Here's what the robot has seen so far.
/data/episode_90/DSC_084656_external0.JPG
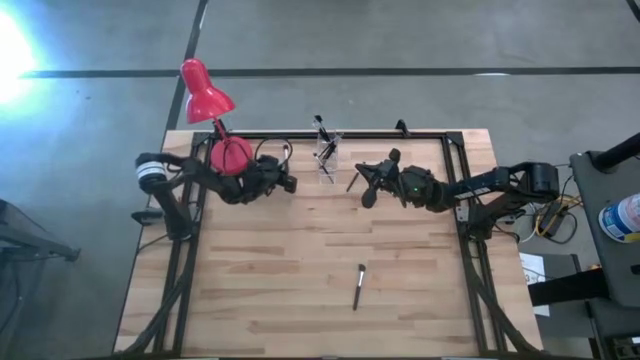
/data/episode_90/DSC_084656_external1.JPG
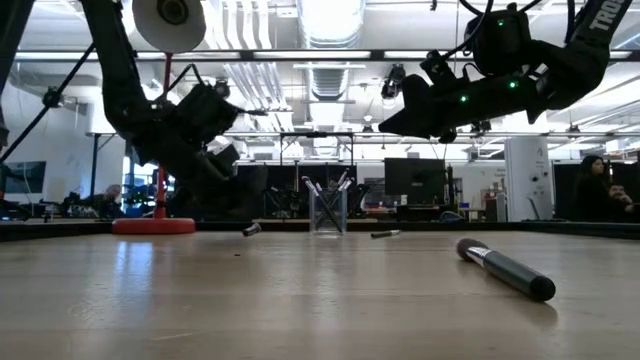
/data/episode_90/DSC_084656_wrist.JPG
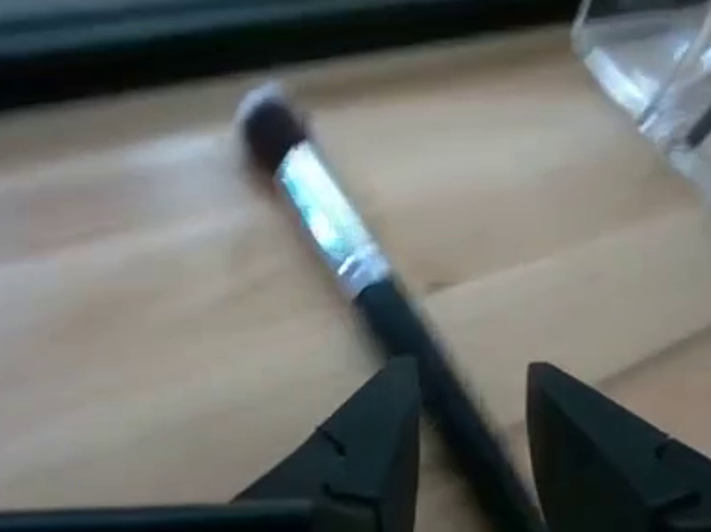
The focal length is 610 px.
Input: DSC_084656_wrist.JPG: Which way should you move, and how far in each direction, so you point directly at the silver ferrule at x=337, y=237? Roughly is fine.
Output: left: 0.03 meters / up: 0.01 meters
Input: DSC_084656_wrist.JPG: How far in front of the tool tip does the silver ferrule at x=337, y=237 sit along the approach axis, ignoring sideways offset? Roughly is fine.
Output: approx. 0.05 meters
